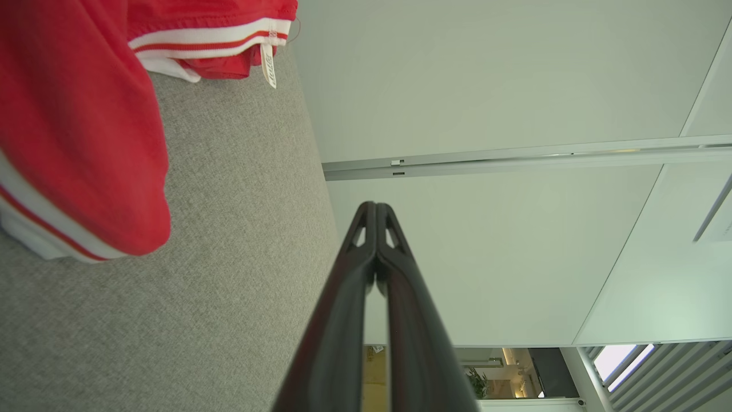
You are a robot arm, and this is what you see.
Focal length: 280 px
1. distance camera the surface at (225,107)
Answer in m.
0.195 meters.
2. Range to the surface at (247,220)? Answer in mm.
215 millimeters.
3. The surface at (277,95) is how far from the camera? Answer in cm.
28.2 centimeters.
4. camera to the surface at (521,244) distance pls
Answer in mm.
839 millimeters.
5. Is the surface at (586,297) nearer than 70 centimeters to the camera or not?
No.
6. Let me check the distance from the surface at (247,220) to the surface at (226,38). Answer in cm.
12.9 centimeters.
